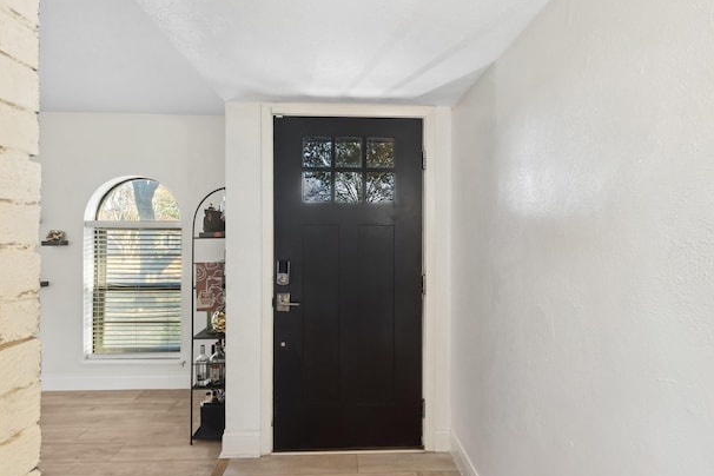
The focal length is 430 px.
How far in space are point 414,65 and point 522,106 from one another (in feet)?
2.01

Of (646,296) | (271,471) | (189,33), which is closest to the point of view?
(646,296)

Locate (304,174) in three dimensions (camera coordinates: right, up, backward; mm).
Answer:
(-339, 408, -2761)

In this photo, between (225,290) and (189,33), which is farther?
(225,290)

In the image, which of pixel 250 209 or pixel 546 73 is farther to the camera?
pixel 250 209

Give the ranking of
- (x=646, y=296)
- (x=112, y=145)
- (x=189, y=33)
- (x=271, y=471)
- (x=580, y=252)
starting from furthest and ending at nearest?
(x=112, y=145) > (x=271, y=471) > (x=189, y=33) > (x=580, y=252) > (x=646, y=296)

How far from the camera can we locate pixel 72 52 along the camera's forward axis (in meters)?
2.50

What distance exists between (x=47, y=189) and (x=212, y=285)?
6.58 feet

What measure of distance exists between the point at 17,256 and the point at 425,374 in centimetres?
247

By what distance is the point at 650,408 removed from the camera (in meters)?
1.03

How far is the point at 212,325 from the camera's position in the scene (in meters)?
3.08

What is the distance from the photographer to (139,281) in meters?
3.91

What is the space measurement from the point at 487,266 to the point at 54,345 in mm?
3750

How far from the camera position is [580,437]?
1.32m

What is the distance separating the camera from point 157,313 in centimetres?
392

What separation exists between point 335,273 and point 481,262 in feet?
3.17

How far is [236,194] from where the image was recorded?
8.81 ft

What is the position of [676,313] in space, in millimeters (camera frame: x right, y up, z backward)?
(707, -168, -948)

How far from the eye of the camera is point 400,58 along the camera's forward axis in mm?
1996

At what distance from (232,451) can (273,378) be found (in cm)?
50

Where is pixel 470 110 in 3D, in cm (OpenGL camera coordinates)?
(63, 71, -237)

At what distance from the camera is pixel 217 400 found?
3.01 m

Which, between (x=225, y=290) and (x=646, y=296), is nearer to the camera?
(x=646, y=296)
